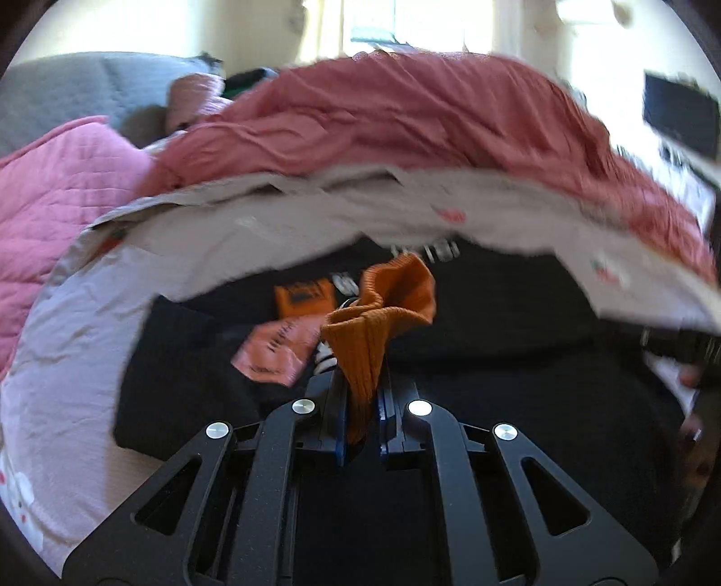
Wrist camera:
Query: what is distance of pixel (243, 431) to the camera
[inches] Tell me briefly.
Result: Roughly 2.8 inches from the viewpoint.
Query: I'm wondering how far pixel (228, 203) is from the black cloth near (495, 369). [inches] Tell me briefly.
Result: Around 18.2 inches.
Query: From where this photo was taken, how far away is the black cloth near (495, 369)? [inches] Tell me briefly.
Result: Maybe 7.5 inches.
